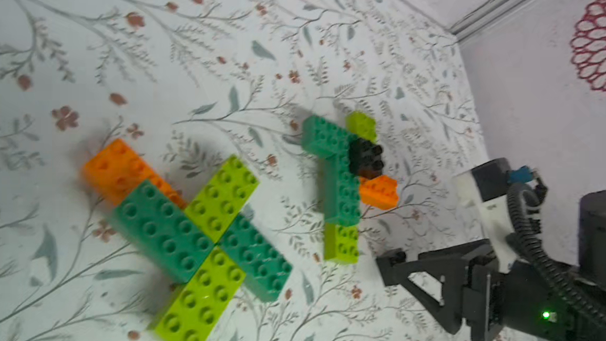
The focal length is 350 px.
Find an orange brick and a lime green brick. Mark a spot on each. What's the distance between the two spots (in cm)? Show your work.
Orange brick: at (115, 172), depth ≈ 24.2 cm
Lime green brick: at (185, 326), depth ≈ 22.7 cm
Gap in the image plane ≈ 10.7 cm
Depth gap = 24.2 − 22.7 = 1.5 cm
Straight-line distance = √(gap in the image plane² + depth gap²) = √(10.7² + 1.5²) = 10.8 cm
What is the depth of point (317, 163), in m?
0.394
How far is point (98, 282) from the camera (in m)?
0.234
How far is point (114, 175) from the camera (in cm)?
24.2
